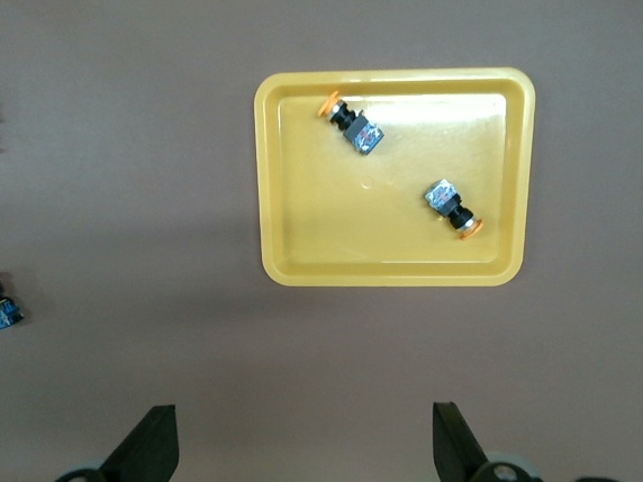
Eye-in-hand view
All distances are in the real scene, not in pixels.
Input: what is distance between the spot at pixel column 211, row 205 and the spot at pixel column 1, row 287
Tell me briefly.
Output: It's about 338 millimetres.
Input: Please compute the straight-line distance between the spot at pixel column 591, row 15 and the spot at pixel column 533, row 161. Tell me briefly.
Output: Close to 176 millimetres.
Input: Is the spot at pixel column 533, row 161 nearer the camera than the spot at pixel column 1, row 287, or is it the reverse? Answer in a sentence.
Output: The spot at pixel column 533, row 161 is the nearer one.
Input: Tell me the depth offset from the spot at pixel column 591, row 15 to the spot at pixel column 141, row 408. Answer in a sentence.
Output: The spot at pixel column 141, row 408 sits 152 millimetres further back.
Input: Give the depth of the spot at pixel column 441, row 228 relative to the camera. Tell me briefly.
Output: Its depth is about 569 millimetres.
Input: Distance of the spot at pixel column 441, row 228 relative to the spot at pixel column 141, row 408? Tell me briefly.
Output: About 516 millimetres, straight-line.
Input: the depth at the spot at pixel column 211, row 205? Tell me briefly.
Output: Close to 588 millimetres.
